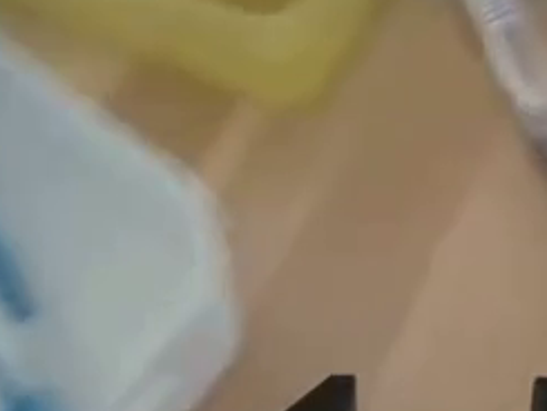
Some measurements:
distance camera pixel (181, 356)
Answer in a sentence.
I'd say 7.5 inches.

Does pixel (353, 141) appear closer to the camera than pixel (179, 309) in this picture? Answer yes or no.
no

Tell me which of pixel (300, 231) and pixel (146, 182) is more distant from the lens. Tell me briefly.
Looks like pixel (300, 231).

